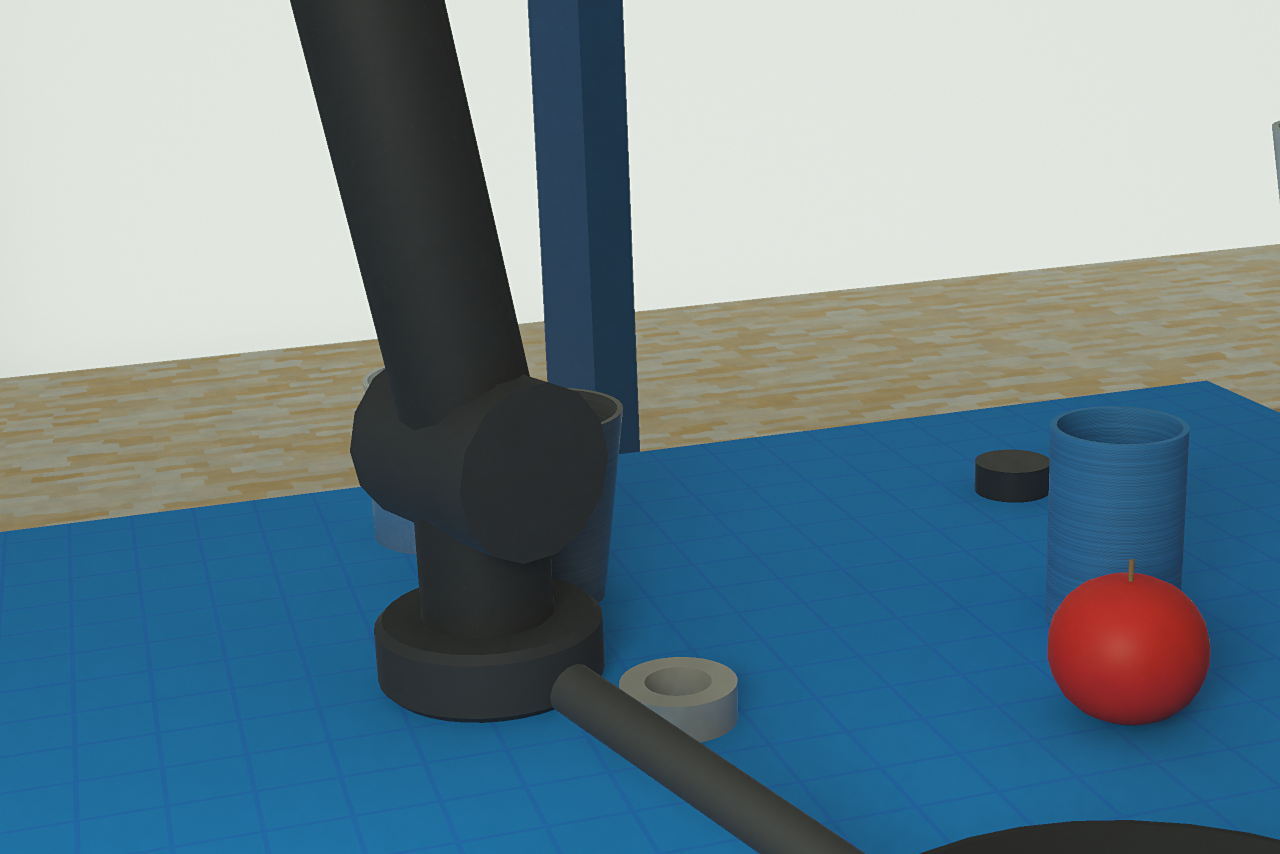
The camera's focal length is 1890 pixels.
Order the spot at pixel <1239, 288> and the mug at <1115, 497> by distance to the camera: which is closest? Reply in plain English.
The mug at <1115, 497>.
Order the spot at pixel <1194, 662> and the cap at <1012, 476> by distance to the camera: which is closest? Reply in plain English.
The spot at pixel <1194, 662>.
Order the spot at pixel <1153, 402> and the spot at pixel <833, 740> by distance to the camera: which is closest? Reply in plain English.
The spot at pixel <833, 740>.
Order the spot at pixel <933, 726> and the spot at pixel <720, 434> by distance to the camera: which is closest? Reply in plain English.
The spot at pixel <933, 726>.
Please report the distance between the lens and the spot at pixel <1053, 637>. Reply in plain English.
86.9cm from the camera.
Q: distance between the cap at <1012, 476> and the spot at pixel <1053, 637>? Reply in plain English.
About 30.6cm.
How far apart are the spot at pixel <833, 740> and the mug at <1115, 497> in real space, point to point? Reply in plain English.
Looks like 19.4cm.
